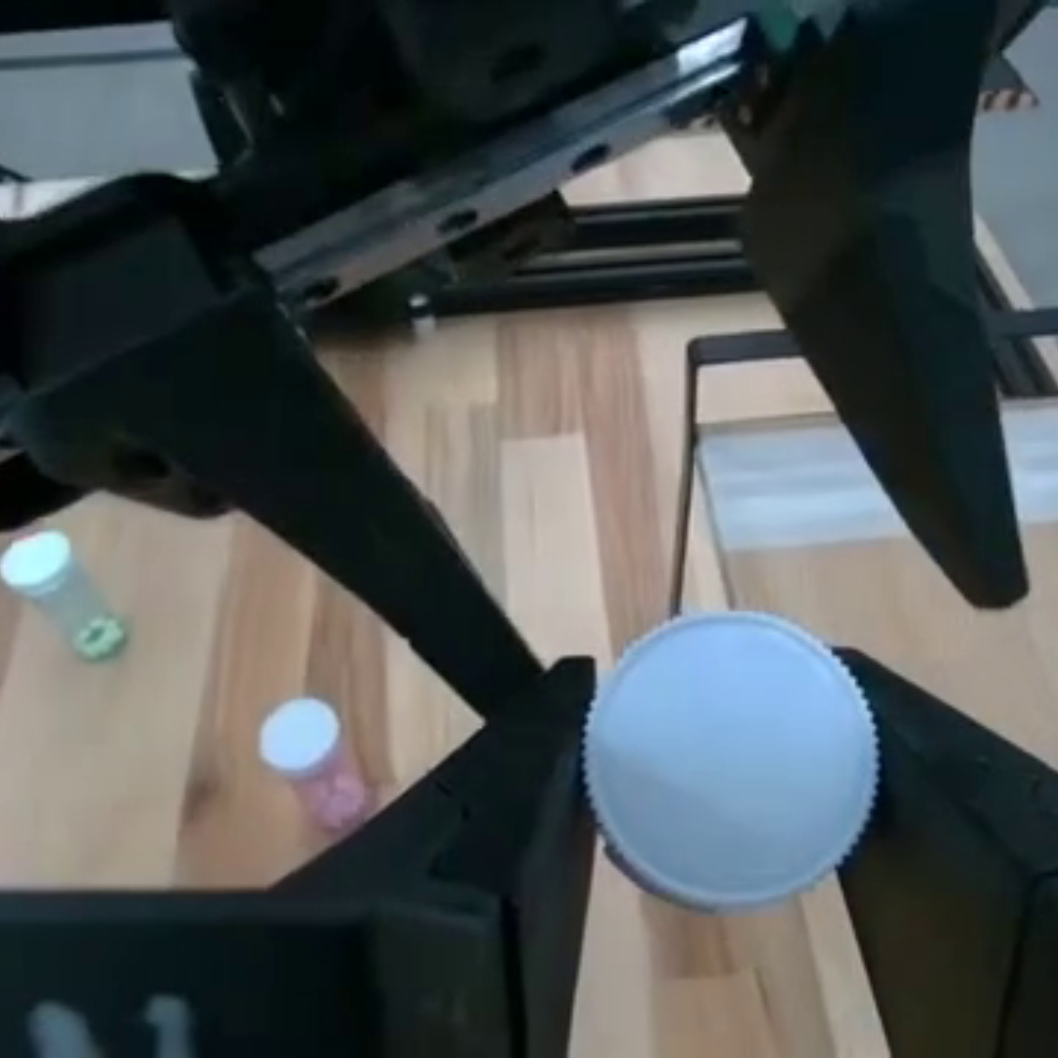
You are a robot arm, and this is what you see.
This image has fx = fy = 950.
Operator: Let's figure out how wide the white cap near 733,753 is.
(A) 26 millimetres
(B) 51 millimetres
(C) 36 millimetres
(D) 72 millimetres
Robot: A
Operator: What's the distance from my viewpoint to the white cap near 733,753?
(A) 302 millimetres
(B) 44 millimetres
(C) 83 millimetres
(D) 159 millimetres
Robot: C
